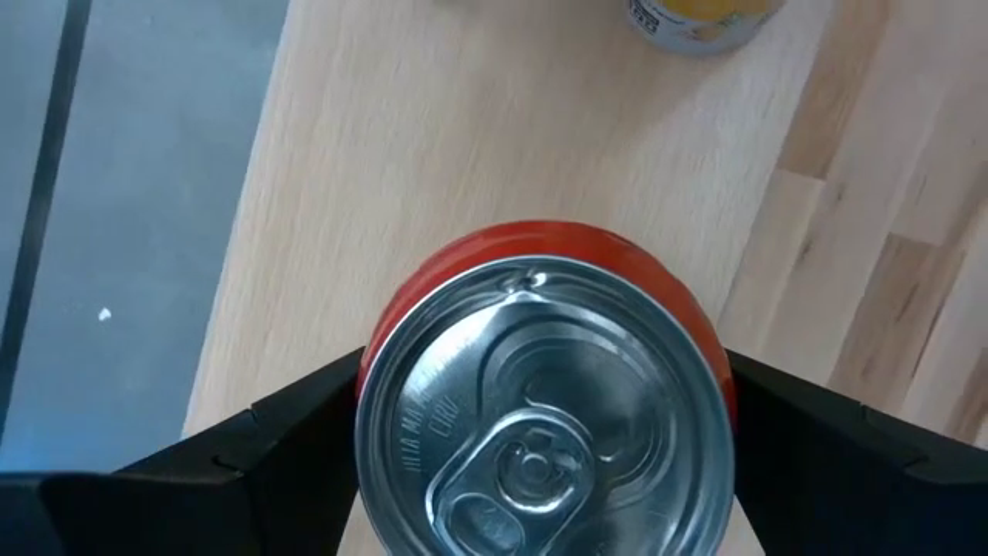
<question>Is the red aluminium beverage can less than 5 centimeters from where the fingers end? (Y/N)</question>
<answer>Y.</answer>
